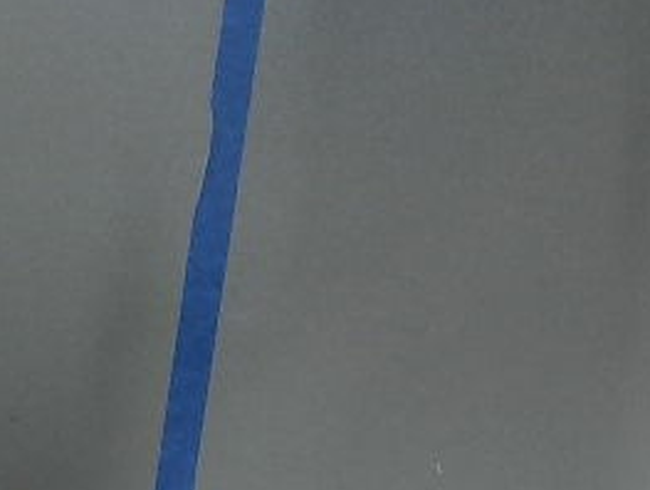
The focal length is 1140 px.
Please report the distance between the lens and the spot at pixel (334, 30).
0.297 meters
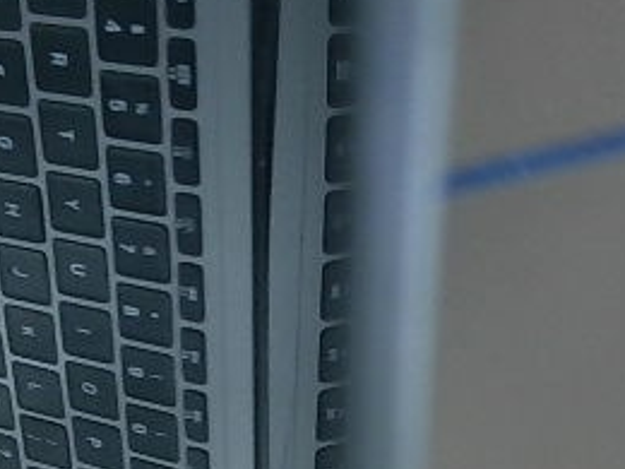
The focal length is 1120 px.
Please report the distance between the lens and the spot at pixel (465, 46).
0.366 meters
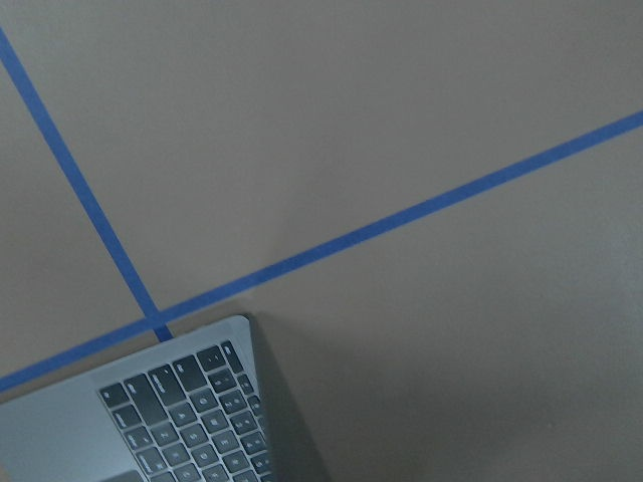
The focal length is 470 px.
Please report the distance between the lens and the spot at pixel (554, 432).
0.375 meters
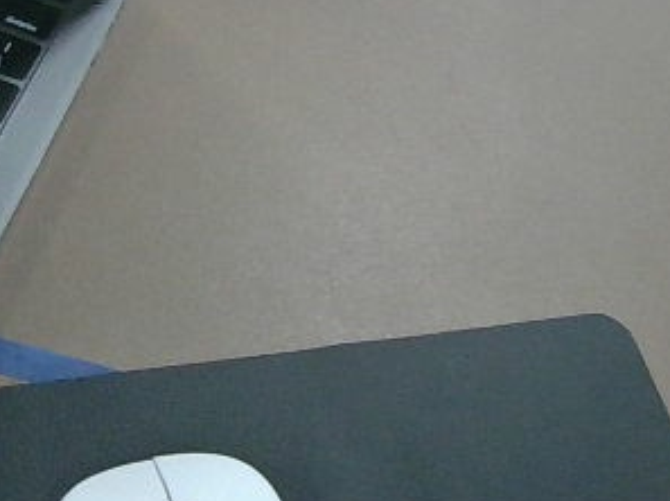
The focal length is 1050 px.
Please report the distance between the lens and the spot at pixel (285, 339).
0.305 meters
